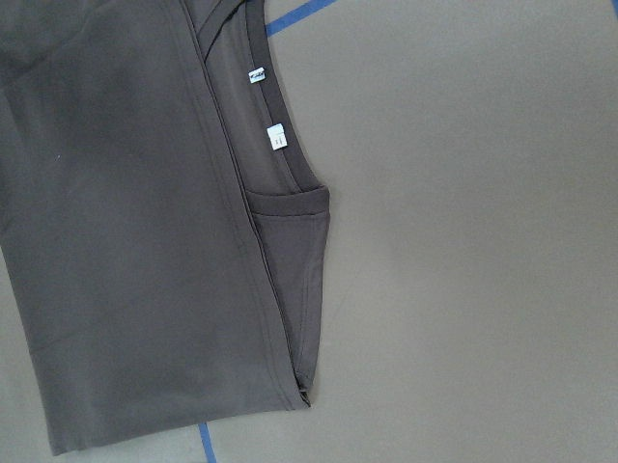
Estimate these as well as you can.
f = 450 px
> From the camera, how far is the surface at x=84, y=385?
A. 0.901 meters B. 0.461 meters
B.
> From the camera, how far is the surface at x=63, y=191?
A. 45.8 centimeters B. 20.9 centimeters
A.
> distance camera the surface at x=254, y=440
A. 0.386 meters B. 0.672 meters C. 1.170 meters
A.
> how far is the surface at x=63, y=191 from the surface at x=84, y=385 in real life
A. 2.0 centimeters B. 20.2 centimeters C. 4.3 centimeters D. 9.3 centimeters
B.
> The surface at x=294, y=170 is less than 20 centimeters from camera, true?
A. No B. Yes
A.
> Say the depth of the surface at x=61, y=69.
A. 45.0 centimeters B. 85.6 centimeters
A.
